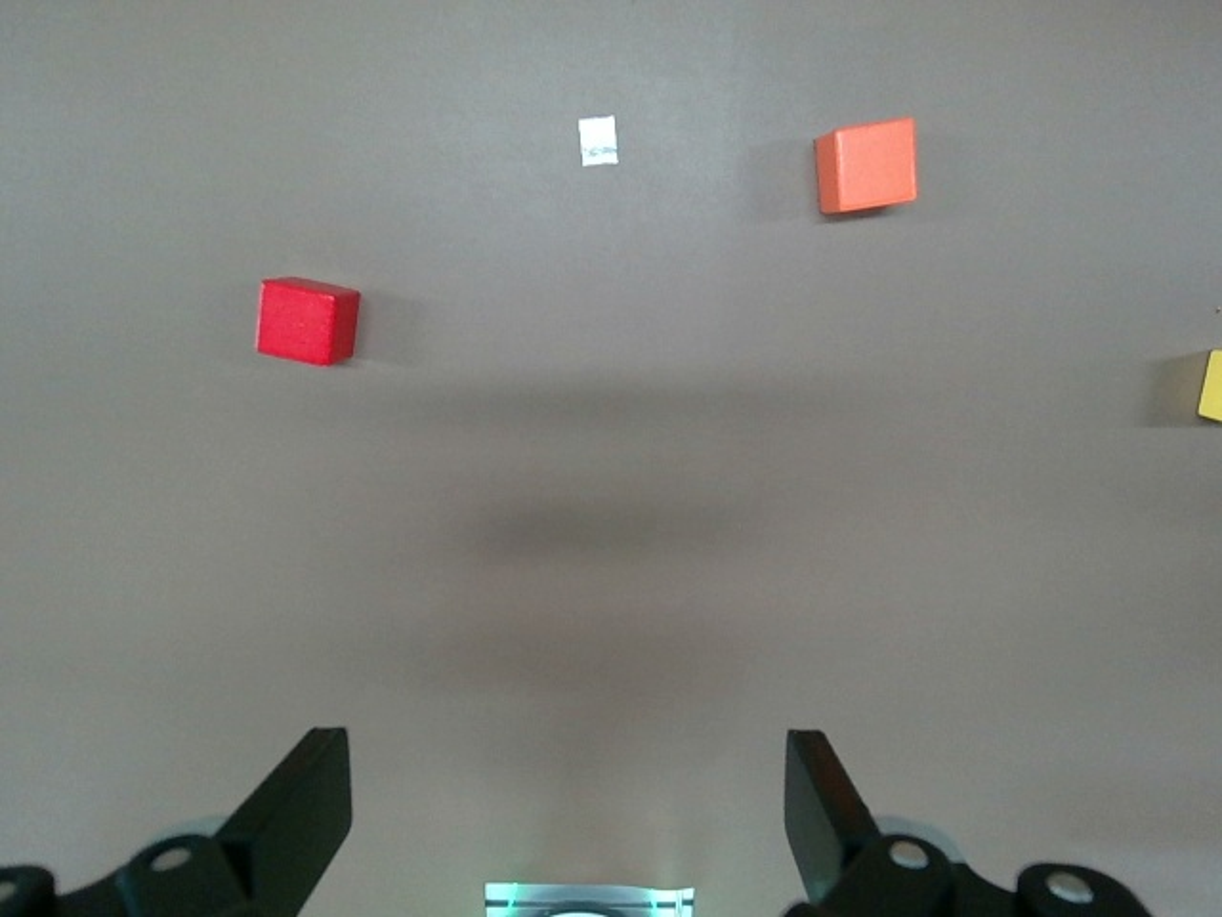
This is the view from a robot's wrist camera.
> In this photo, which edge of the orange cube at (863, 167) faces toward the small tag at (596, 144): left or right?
left
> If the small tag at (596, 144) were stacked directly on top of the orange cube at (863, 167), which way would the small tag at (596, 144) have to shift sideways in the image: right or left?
right
